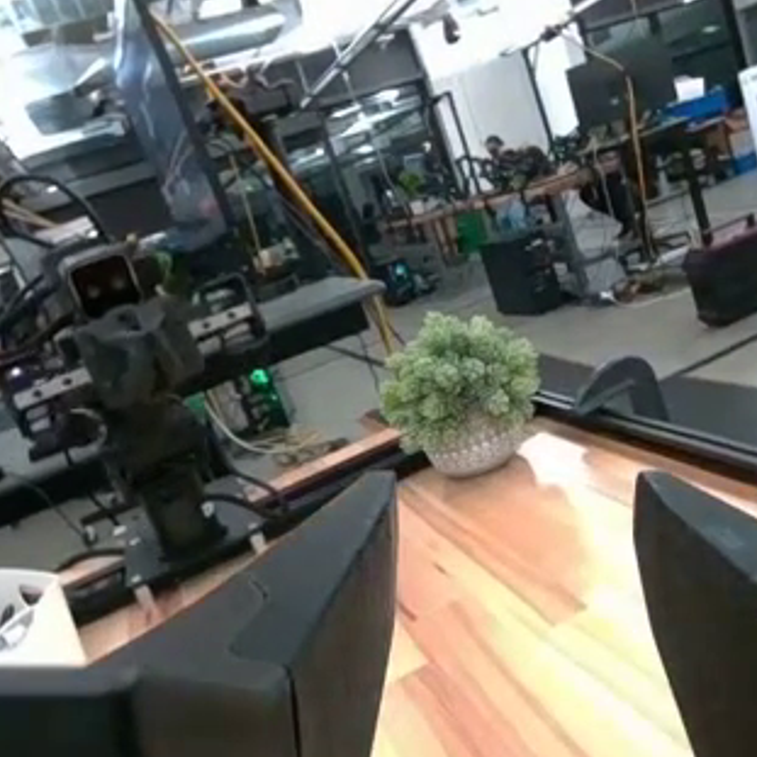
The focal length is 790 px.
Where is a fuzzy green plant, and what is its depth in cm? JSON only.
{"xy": [461, 385], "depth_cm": 66.4}
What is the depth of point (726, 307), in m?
3.602
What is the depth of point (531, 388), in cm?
67.7
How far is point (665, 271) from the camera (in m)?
4.540
